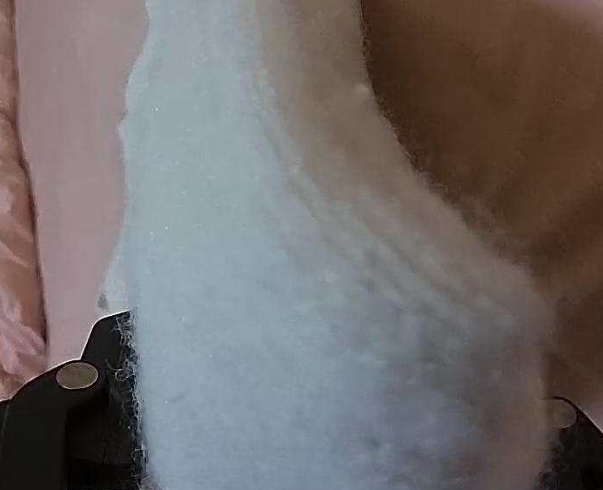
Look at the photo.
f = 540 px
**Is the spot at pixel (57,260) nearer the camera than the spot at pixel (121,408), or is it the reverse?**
the spot at pixel (121,408)

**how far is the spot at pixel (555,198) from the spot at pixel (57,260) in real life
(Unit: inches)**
24.7 inches

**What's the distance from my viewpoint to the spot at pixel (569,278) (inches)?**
4.5 inches

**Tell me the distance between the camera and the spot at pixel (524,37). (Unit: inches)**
4.5 inches

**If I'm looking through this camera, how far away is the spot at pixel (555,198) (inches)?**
4.5 inches

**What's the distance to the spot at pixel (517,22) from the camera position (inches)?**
4.5 inches

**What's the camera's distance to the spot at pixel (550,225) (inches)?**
4.6 inches

